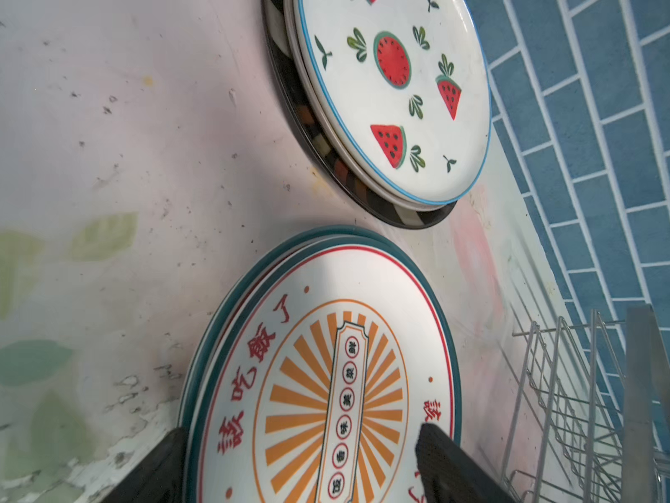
The point at (107, 362) and the point at (401, 381): how much farther off is the second one in cm?
8.0 centimetres
Looking at this photo, what's the depth of the point at (40, 252) in cm?
10.0 centimetres
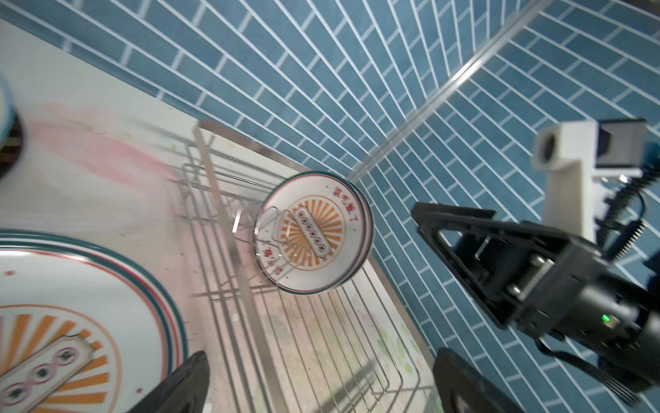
The point at (591, 338) and the point at (131, 268): how much farther off is the second one in cm?
5.2 centimetres
Looking at this photo, what's the depth of the point at (336, 334) in cm?
41.6 centimetres
